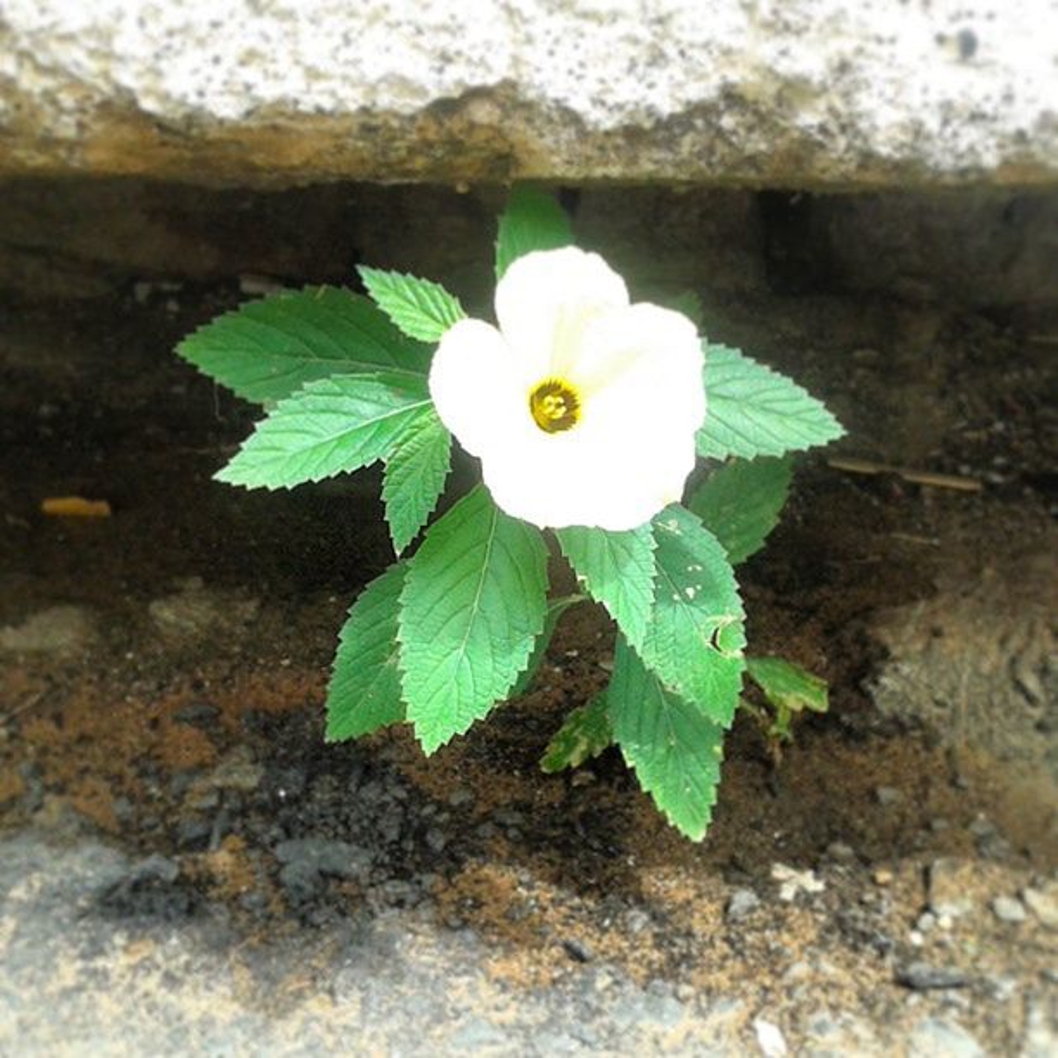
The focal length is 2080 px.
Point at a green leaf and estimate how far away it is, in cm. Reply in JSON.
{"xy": [467, 614], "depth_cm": 39.3}
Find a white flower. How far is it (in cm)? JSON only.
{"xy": [573, 396], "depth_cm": 39.0}
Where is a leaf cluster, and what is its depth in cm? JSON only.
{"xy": [495, 557], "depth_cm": 39.7}
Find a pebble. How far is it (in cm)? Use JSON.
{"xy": [318, 863], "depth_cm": 42.8}
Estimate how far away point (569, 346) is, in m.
0.39
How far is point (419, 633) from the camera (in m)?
0.39
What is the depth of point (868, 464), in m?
0.50
